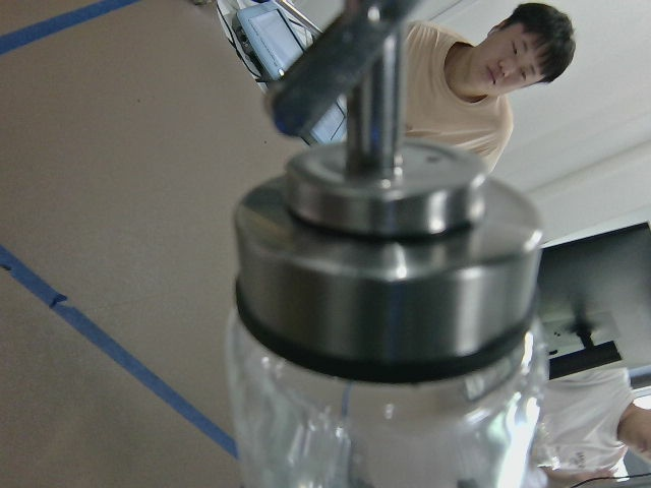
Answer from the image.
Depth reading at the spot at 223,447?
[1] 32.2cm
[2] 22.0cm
[1]
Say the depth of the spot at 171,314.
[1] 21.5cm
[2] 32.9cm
[2]
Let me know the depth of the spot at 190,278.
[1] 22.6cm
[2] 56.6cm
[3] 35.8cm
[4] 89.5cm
[3]
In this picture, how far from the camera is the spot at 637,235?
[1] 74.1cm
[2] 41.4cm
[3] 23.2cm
[1]
